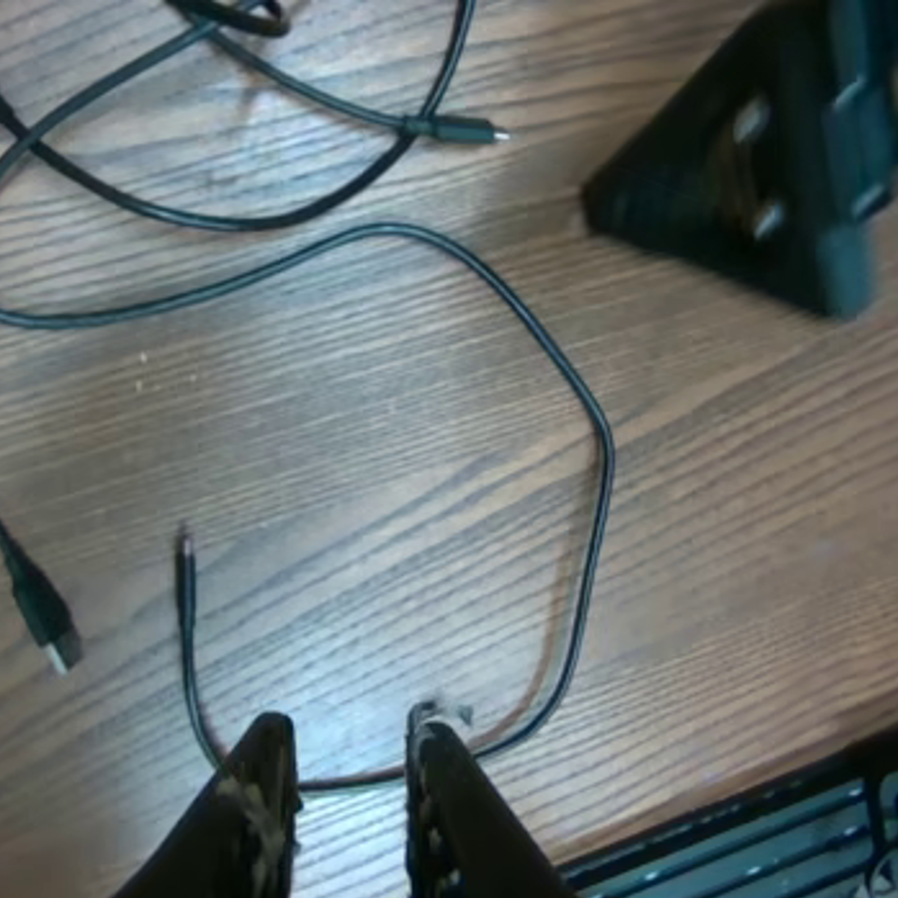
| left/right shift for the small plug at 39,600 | 125 millimetres left |
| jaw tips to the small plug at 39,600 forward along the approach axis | 194 millimetres |
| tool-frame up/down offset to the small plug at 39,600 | 116 millimetres down |
